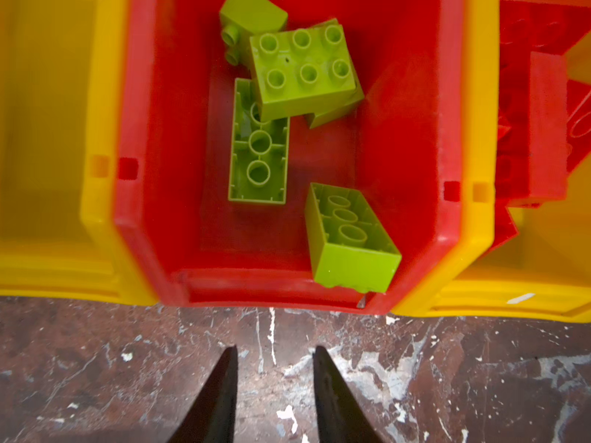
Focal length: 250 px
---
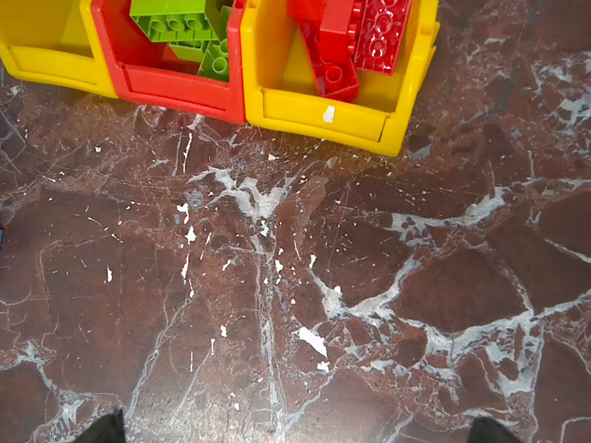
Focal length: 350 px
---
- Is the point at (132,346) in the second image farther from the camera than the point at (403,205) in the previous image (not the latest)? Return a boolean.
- True
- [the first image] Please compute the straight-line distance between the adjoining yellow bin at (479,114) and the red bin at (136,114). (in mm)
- About 119 mm
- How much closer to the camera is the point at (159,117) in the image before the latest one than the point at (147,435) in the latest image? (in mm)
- 194 mm
